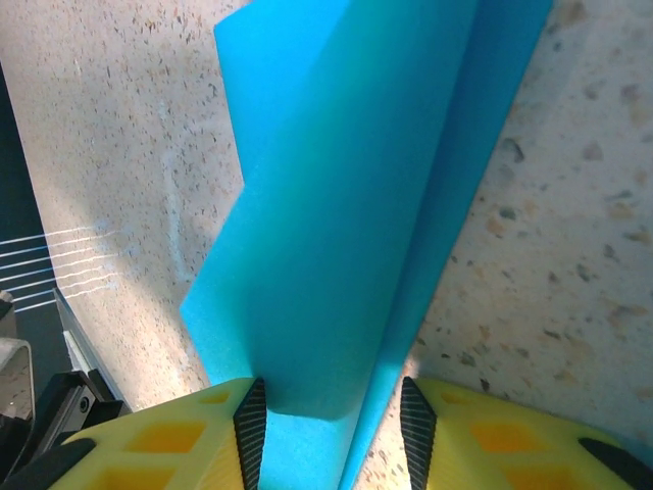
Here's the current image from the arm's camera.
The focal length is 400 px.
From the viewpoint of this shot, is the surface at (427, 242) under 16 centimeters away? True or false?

true

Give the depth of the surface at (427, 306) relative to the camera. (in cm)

about 8.6 centimeters

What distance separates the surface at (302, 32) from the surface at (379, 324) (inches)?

about 2.7 inches

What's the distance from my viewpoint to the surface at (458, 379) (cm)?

about 8.5 centimeters

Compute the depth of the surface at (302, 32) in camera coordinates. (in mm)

about 89 millimeters

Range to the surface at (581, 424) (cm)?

about 6.8 centimeters

